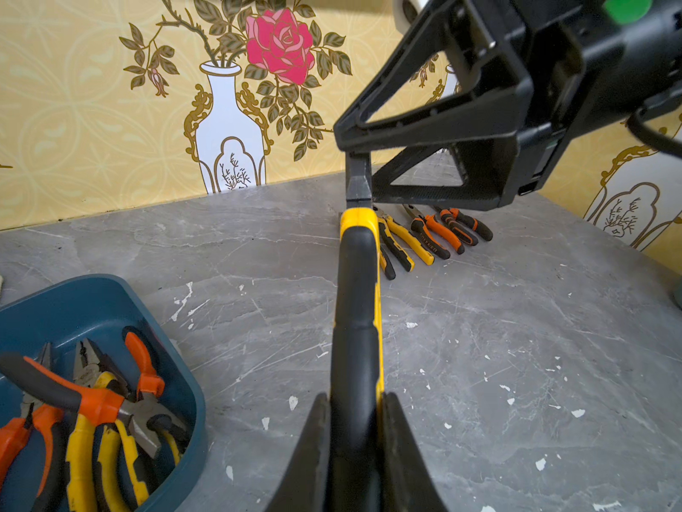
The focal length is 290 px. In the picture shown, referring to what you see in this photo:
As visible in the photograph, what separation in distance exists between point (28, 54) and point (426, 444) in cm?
66.2

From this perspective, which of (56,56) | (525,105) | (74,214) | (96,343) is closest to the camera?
(525,105)

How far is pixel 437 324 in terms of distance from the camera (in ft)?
1.217

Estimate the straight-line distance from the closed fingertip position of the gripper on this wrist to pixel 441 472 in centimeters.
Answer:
22.6

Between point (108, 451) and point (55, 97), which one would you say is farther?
point (55, 97)

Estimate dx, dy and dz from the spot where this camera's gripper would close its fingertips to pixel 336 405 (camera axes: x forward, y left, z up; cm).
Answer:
(-2.0, 0.4, 1.1)

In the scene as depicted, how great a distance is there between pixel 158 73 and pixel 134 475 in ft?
1.661

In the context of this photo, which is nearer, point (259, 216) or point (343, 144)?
point (343, 144)

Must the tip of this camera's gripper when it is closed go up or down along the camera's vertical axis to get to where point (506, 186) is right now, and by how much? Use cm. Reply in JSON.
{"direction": "up", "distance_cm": 7.7}

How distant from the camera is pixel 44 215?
0.495 metres

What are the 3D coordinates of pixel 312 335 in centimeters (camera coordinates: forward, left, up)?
(35.1, 3.4, -8.9)

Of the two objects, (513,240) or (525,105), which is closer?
(525,105)

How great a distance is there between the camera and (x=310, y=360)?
1.074ft

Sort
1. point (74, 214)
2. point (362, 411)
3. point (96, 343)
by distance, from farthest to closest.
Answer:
point (74, 214), point (96, 343), point (362, 411)

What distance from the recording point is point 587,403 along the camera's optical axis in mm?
305

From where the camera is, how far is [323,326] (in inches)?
14.21

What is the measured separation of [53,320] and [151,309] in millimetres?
87

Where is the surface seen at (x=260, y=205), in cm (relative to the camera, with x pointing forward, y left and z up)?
(54.9, 15.3, 9.2)

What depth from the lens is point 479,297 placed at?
1.332ft

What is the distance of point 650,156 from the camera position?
515mm

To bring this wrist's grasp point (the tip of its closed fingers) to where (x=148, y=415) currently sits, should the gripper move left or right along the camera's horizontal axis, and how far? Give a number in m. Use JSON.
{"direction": "left", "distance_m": 0.162}

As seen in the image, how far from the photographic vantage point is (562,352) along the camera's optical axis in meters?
0.349

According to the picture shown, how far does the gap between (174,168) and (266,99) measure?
214 millimetres

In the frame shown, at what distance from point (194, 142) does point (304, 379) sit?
1.501ft

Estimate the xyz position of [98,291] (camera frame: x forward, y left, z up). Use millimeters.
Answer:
(322, 265, -36)

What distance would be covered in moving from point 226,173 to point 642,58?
0.615 metres

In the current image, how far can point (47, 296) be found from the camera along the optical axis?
0.300 m
